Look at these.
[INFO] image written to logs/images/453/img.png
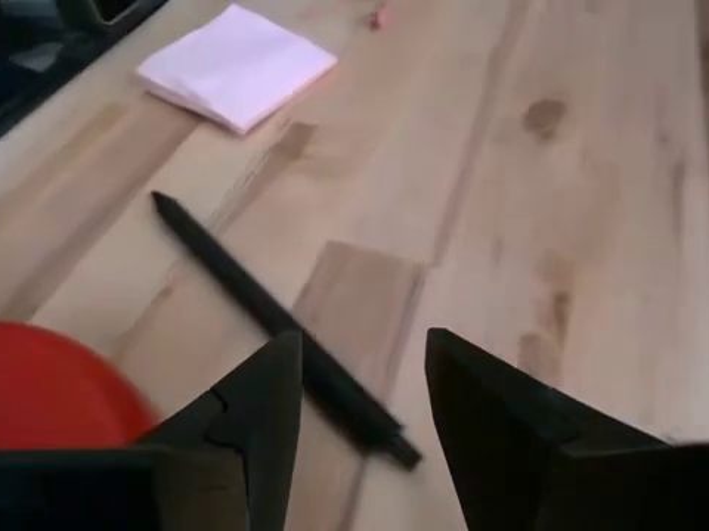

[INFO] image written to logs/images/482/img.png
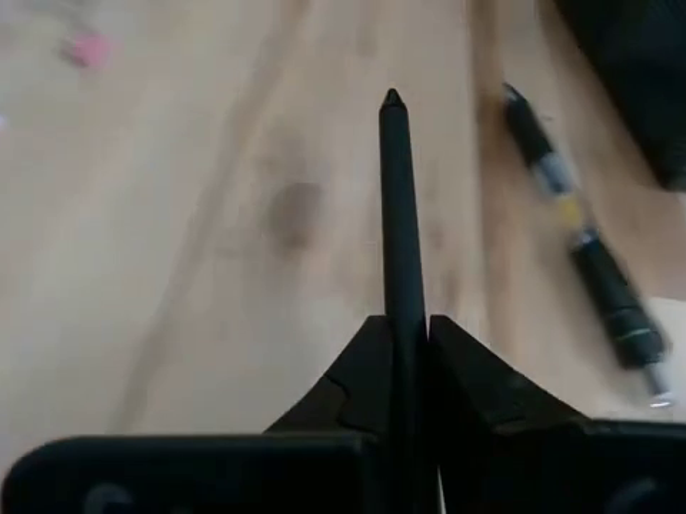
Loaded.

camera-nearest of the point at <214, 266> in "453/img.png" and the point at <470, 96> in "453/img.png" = The point at <214, 266> in "453/img.png"
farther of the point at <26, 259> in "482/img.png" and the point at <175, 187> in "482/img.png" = The point at <175, 187> in "482/img.png"
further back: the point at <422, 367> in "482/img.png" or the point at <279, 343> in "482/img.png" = The point at <279, 343> in "482/img.png"
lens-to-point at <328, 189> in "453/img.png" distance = 196 mm
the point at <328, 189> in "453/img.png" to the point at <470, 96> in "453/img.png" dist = 91 mm
